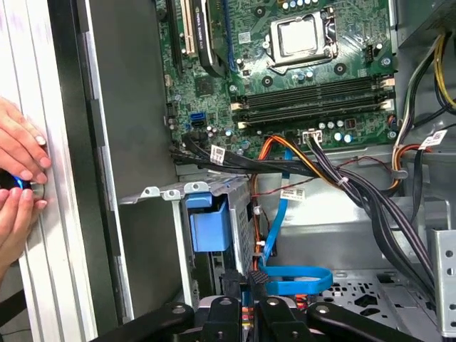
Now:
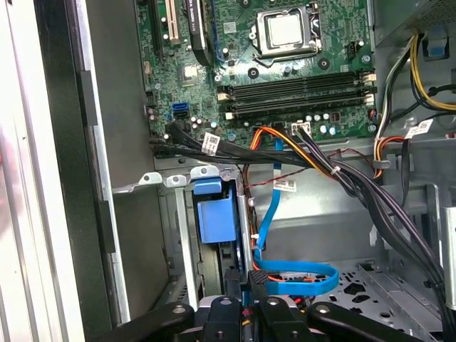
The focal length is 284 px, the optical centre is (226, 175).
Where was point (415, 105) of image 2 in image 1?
[441, 110]
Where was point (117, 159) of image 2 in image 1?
[133, 169]
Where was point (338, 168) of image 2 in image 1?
[345, 179]
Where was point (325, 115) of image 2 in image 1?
[339, 123]
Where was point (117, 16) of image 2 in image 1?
[136, 37]
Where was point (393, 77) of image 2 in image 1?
[416, 80]
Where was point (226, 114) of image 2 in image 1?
[239, 123]
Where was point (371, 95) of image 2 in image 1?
[389, 101]
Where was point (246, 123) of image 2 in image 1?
[258, 131]
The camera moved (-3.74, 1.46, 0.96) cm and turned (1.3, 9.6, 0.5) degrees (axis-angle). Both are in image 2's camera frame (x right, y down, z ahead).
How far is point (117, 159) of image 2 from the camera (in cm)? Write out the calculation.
Match in image 1: (133, 169)
Lens distortion: small
With the camera's turn undone = (133, 169) rotated by (-1.3, -9.6, -0.5) degrees = (77, 176)
Disparity in x = 77 − 117 = -40 px
Pixels from centre = 77 − 226 = -149 px
Depth = (focal length × move right − pixels from centre × move ahead) / disparity = (284 × (-3.74) − (-149) × 0.96) / (-40) = (-1062.16 − (-143.04)) / (-40) = -919.12 / (-40) = 23.0 cm
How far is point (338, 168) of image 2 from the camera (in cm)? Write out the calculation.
Match in image 1: (345, 179)
Lens distortion: small
With the camera's turn undone = (345, 179) rotated by (-1.3, -9.6, -0.5) degrees = (292, 184)
Disparity in x = 292 − 338 = -46 px
Pixels from centre = 292 − 226 = 66 px
Depth = (focal length × move right − pixels from centre × move ahead) / disparity = (284 × (-3.74) − 66 × 0.96) / (-46) = (-1062.16 − 63.36) / (-46) = -1125.52 / (-46) = 24.5 cm
